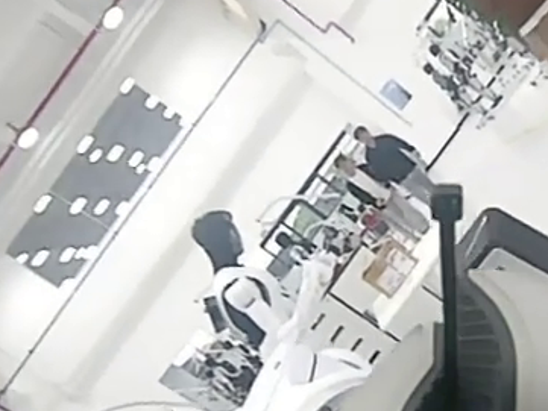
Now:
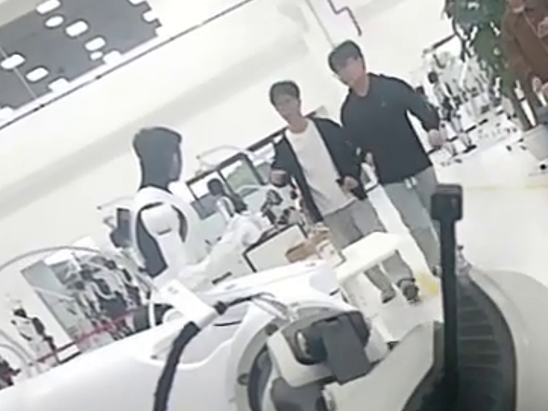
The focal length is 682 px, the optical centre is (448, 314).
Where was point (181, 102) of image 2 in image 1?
[226, 176]
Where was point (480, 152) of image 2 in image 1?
[508, 100]
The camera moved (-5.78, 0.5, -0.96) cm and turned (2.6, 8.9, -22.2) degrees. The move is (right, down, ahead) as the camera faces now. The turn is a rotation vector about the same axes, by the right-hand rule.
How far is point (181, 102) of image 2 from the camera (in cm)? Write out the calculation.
Same point in image 1: (226, 176)
Lens distortion: small
With the camera's turn undone = (226, 176) rotated by (-2.6, -8.9, 22.2) degrees = (176, 103)
Parallax in x = 176 - 181 = -5 px, too small to triangulate
Depth by eye ~ 657.8 cm
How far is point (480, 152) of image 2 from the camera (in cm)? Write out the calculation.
Same point in image 1: (508, 100)
Lens distortion: small
With the camera's turn undone = (508, 100) rotated by (-2.6, -8.9, 22.2) degrees = (473, 152)
Parallax in x = 473 - 480 = -7 px, too small to triangulate
Depth by eye ~ 657.0 cm
